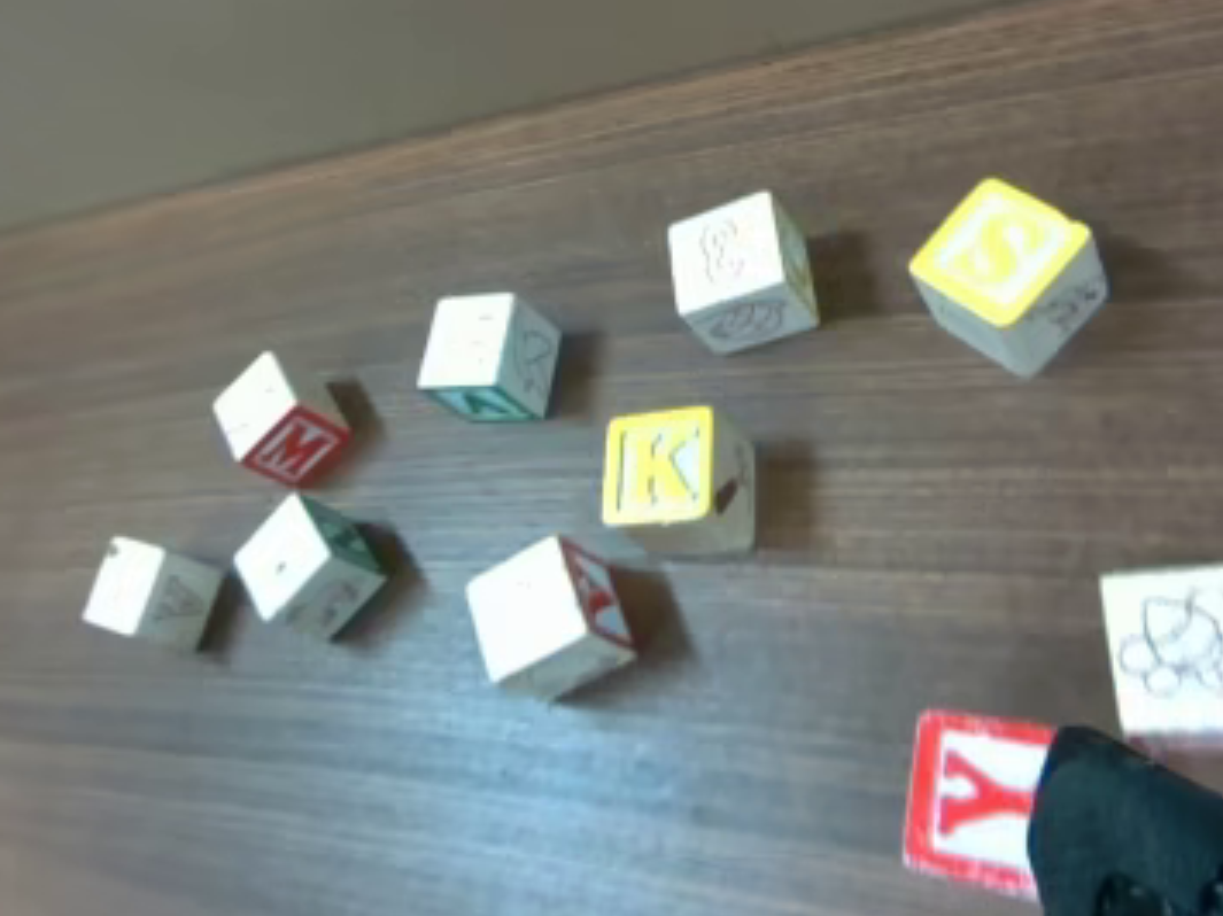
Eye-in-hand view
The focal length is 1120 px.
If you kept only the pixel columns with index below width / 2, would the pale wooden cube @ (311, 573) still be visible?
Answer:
yes
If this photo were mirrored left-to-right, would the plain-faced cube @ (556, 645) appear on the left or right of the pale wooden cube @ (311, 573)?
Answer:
left
